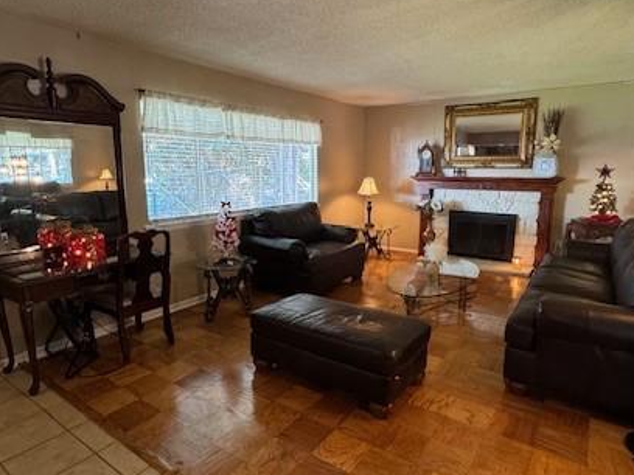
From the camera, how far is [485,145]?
5272 millimetres

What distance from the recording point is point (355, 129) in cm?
616

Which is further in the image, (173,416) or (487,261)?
(487,261)

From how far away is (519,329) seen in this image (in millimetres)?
2246

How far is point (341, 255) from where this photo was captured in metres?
4.29

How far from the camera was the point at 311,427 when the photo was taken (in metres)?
2.10

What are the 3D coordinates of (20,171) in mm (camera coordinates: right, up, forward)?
(-2002, 453, 2687)

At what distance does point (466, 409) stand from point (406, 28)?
98.9 inches

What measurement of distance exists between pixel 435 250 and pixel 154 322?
2601mm

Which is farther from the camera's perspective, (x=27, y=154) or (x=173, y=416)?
(x=27, y=154)

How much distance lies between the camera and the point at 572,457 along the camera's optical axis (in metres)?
1.87

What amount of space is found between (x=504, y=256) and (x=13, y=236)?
525 cm

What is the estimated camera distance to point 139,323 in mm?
3185

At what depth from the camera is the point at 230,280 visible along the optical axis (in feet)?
12.2

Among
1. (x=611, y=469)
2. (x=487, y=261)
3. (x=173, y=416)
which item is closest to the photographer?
(x=611, y=469)

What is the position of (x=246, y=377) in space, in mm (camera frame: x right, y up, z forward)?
(-452, -903, 2587)

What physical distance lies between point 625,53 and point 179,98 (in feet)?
12.9

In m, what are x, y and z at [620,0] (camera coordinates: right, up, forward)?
(1.80, 1.40, 2.27)

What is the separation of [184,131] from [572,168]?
453 centimetres

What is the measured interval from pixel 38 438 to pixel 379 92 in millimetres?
4766

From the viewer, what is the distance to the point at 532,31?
2830 mm

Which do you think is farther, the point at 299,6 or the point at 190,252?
the point at 190,252

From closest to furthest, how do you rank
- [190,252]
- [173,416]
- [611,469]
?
[611,469], [173,416], [190,252]
